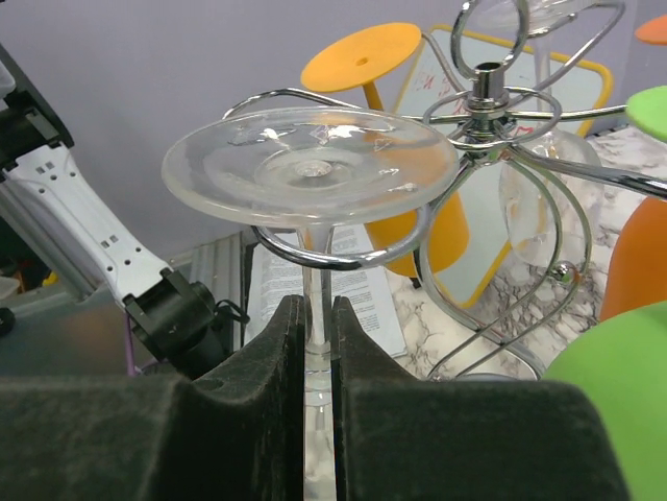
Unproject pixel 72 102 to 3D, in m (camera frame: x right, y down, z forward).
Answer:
(-0.380, -0.216, 0.580)

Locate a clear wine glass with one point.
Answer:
(314, 168)

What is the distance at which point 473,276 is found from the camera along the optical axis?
1.515 feet

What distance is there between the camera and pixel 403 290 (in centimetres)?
55.3

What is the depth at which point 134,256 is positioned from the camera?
1.448 ft

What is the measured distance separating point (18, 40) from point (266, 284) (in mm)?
457

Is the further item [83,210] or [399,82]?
[399,82]

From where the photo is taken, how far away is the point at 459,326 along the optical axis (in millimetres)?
487

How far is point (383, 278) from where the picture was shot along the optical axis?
577 millimetres

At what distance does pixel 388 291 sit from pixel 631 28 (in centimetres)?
61.2

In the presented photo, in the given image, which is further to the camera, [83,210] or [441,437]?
[83,210]

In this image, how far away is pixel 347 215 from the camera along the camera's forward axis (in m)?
0.106

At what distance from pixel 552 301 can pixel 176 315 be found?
1.410 ft

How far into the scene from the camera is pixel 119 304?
43.1 cm

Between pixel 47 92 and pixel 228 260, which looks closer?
pixel 47 92

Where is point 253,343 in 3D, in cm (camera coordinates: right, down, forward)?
(-2.0, 2.2, 9.8)

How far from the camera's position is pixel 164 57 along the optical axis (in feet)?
1.865

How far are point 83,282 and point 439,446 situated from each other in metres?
0.831
